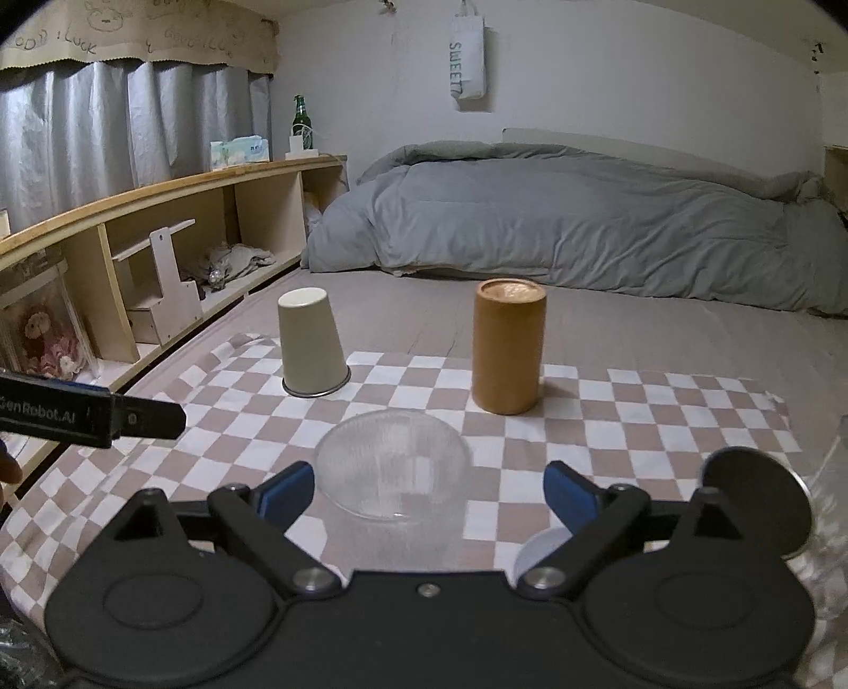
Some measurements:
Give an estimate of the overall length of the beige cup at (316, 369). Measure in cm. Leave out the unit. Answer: 12.2
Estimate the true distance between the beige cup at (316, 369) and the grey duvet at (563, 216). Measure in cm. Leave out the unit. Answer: 80.5
